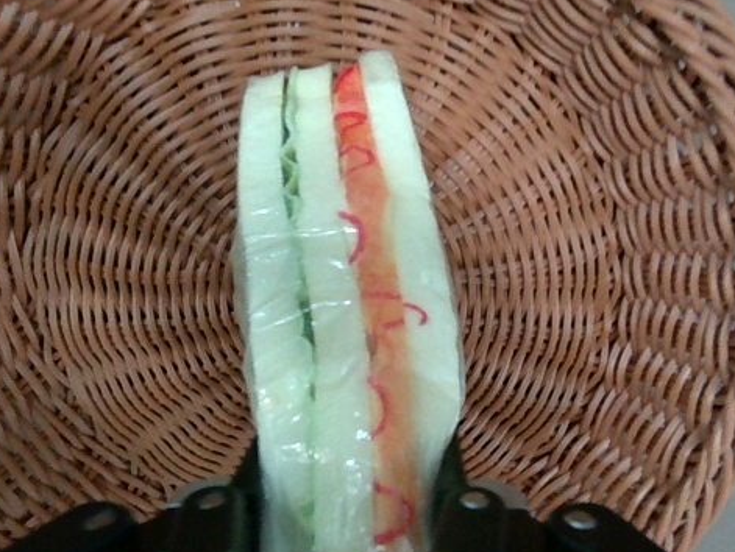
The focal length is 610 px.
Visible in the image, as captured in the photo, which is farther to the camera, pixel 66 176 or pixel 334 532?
pixel 66 176

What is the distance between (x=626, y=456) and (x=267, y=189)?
15.6 cm

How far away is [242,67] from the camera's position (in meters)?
0.20

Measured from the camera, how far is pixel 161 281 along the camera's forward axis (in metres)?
0.22

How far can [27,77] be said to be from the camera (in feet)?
0.64

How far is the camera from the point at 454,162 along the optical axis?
20.6cm

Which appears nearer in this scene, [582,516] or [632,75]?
[582,516]

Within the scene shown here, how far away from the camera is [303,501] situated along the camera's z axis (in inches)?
5.05

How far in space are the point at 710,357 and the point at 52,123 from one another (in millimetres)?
232

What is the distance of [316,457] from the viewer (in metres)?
0.13

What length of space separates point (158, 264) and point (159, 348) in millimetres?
33

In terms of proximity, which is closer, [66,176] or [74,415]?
[66,176]

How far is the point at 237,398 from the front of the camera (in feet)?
0.77

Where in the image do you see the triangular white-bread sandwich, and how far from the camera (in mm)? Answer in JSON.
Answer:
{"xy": [348, 343], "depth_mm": 137}

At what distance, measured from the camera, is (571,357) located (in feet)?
0.73

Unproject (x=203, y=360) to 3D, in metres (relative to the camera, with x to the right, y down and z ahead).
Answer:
(-0.061, 0.031, 0.230)

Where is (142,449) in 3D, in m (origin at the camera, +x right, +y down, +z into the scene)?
(-0.088, 0.068, 0.244)

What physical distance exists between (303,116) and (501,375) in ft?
0.40
